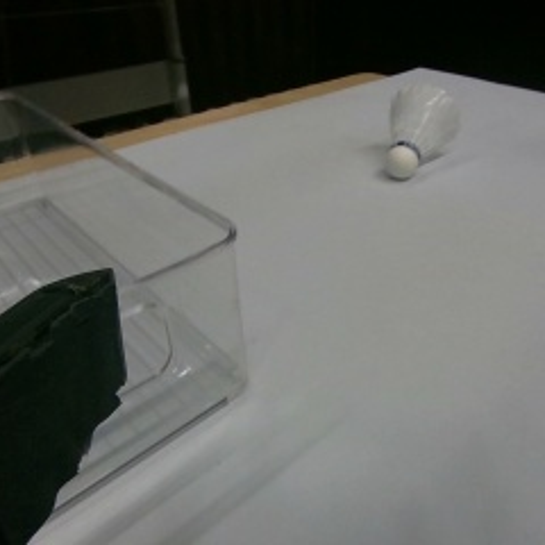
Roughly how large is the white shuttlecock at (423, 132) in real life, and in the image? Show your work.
Actual span: about 6.7 cm
Edges: (421, 164), (428, 85)
Span in pixels = sqrt((428 - 421)^2 + (164 - 85)^2) = 79 px
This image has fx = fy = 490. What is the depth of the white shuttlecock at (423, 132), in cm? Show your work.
Distance = focal length * actual span / span in pixels = 490 * 6.7 / 79 = 41.6 cm
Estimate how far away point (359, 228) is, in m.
0.329
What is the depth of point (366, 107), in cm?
53.9
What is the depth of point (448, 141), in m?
0.423
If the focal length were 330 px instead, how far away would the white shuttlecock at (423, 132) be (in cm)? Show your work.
Distance = focal length * actual span / span in pixels = 330 * 6.7 / 79 = 28.0 cm
